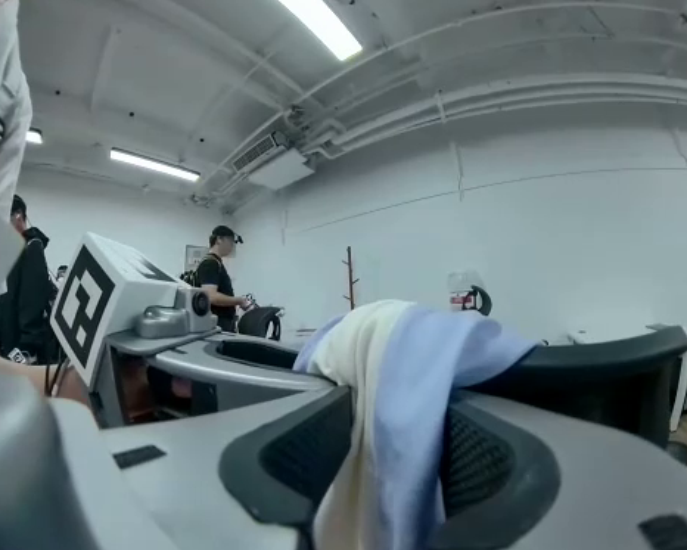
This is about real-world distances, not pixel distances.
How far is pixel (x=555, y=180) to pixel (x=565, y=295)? 1022 millimetres
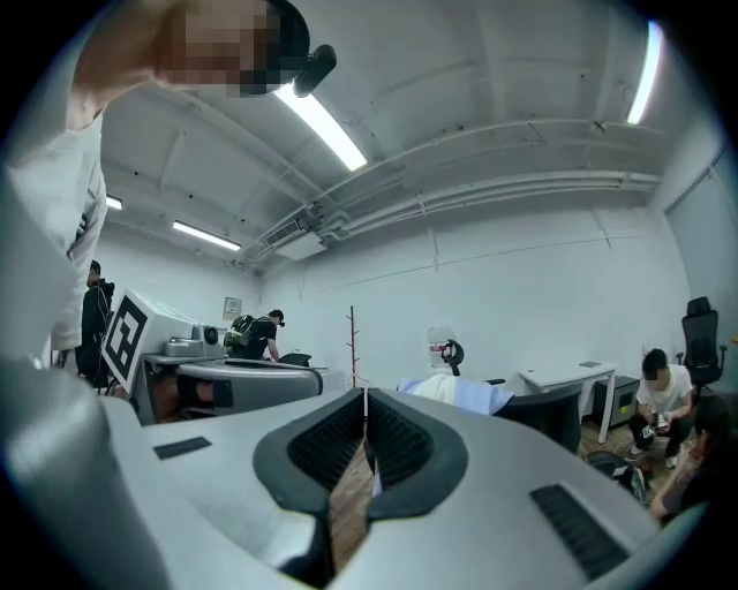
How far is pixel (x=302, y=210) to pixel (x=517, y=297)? 3312 millimetres
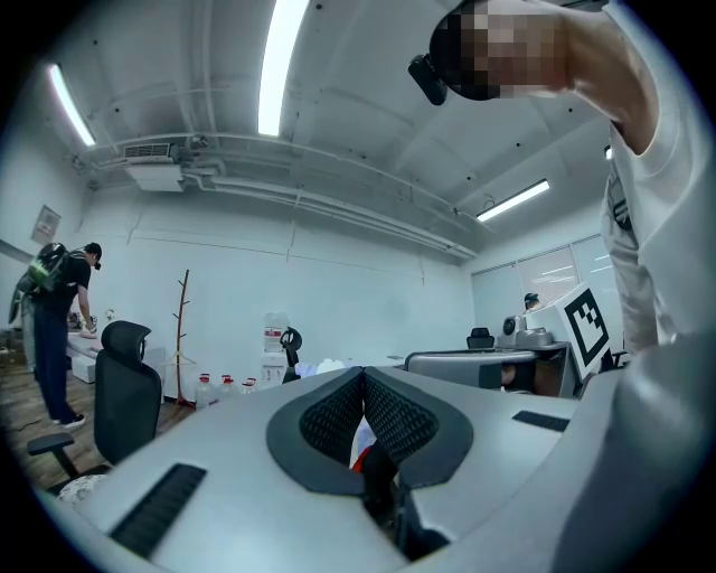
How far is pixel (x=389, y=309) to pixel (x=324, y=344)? 1152 millimetres
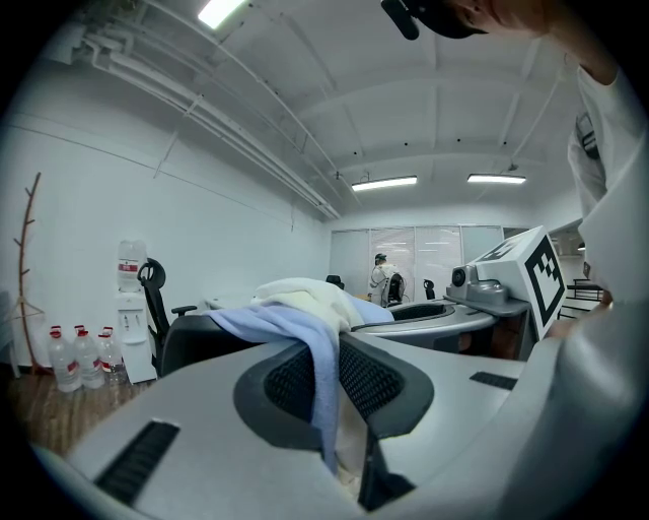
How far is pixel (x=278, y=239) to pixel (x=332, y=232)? 1783 millimetres
